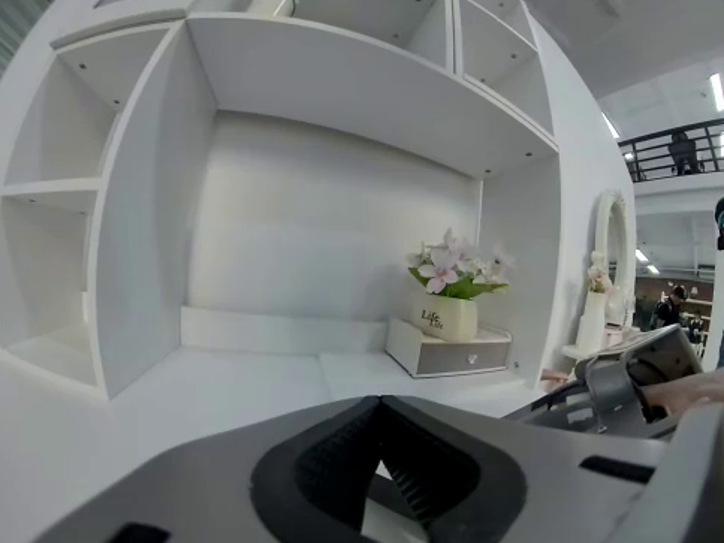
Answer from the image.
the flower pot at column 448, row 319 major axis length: 4.8 in
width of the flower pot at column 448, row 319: 2.8 in
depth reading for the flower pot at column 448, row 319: 14.9 in
